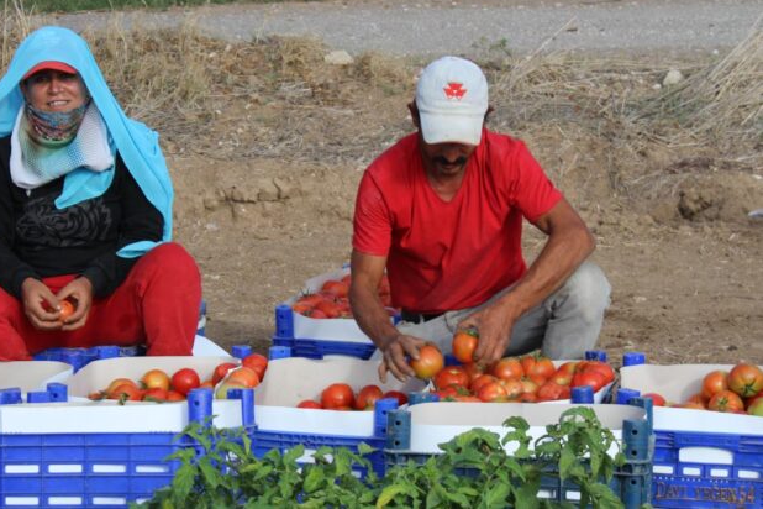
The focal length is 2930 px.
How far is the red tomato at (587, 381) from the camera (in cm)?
849.2
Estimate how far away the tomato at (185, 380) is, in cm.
899.2
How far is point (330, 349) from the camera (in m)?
10.570
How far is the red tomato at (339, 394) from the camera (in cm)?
887.5
